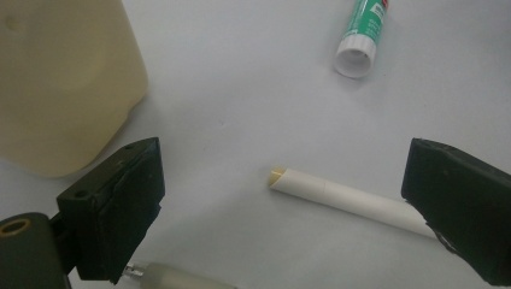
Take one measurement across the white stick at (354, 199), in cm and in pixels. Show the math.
Actual size: about 1.2 cm
Opposite edges: (351, 212), (358, 189)
Size in pixels = sqrt((358 - 351)^2 + (212 - 189)^2) = 24 px
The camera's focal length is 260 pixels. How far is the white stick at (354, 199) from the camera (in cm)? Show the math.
Distance from the camera = focal length * actual size / size in pixels = 260 * 1.2 / 24 = 13.0 cm
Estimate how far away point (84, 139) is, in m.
0.12
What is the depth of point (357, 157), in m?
0.15
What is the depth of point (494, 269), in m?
0.07
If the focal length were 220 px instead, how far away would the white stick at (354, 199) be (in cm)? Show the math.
Distance from the camera = focal length * actual size / size in pixels = 220 * 1.2 / 24 = 11.0 cm
